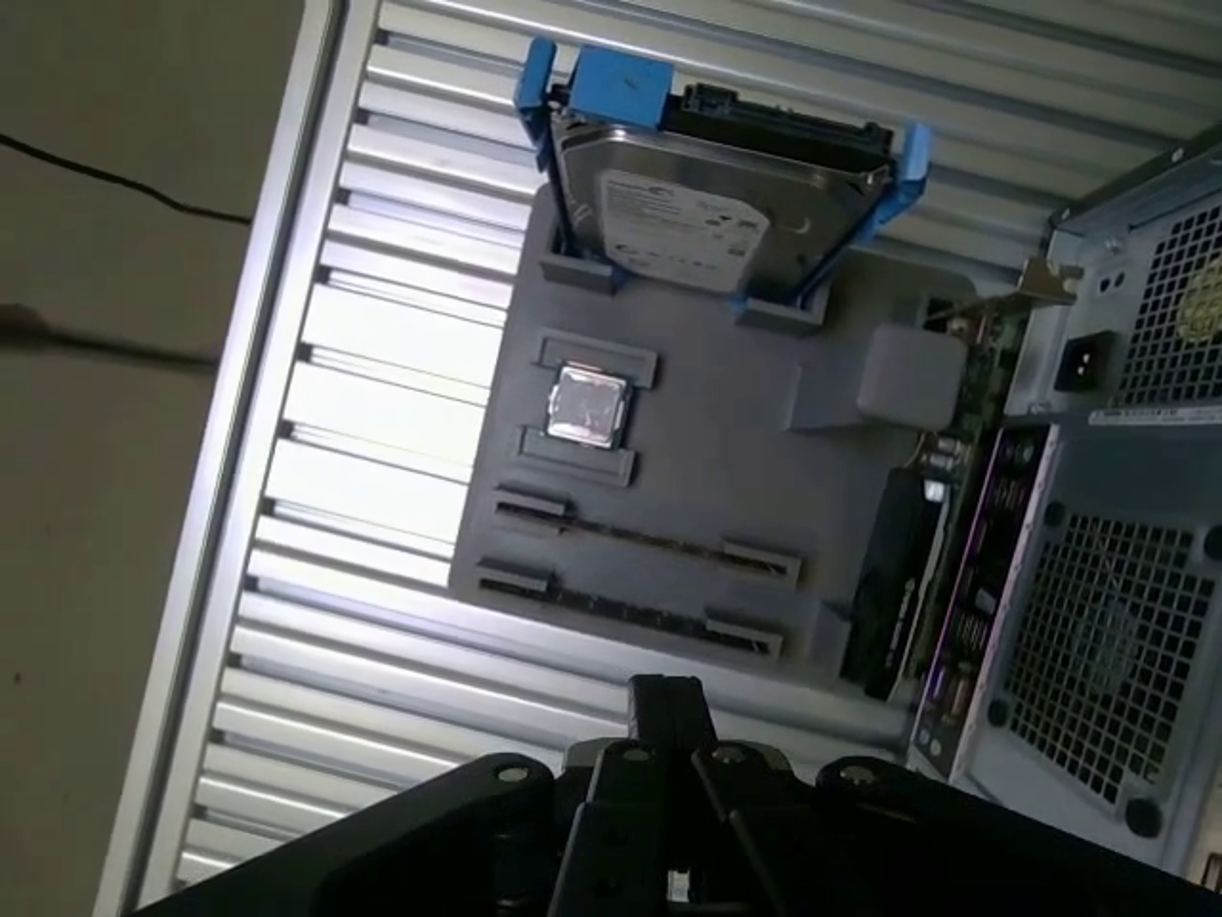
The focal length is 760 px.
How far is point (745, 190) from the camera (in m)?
0.231
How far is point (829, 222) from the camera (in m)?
0.242
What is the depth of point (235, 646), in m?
0.374
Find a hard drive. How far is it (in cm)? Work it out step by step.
Location: (701, 190)
Edges: (533, 140), (878, 225)
Size in the image = √((878 − 533)² + (225 − 140)²) = 355 px
Actual size ≈ 11.0 cm
Distance = focal length × actual size ÷ size in the image = 760 × 11.0 ÷ 355 = 23.5 cm
